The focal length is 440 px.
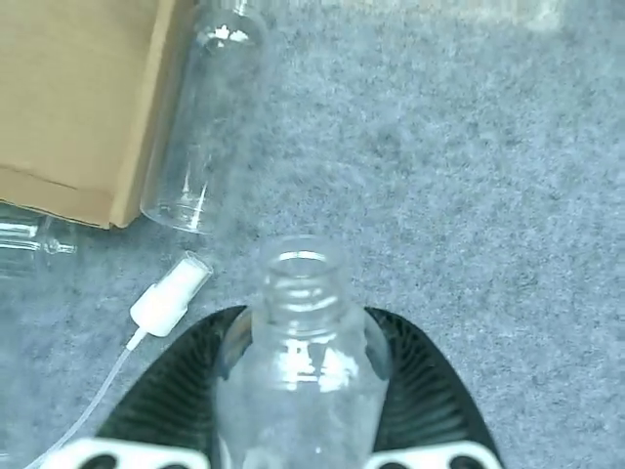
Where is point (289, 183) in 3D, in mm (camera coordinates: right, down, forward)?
(-17, -27, 225)

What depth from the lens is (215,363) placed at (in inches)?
3.89

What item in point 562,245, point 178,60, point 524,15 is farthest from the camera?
point 562,245

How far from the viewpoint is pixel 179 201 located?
223mm

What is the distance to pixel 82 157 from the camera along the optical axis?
8.39 inches

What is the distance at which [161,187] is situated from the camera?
0.724ft

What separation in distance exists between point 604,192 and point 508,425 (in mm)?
146

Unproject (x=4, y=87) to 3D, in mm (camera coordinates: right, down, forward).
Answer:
(-149, -69, 204)

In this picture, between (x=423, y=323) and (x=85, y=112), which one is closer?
(x=85, y=112)

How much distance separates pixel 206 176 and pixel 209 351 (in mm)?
137

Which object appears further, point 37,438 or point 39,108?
point 37,438

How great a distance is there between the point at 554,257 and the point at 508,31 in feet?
0.40

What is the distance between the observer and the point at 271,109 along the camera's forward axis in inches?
8.51

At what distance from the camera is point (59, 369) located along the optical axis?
0.777 ft

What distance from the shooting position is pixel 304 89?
215mm

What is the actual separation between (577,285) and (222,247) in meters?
0.20

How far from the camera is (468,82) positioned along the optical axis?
22.0 cm

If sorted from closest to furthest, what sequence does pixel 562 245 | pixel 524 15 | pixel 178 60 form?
pixel 178 60
pixel 524 15
pixel 562 245

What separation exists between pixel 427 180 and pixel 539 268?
82 millimetres

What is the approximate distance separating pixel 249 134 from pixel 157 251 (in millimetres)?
77

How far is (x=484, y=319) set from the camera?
24.9cm

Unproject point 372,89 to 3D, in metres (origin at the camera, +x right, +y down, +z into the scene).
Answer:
(0.024, -0.072, 0.217)
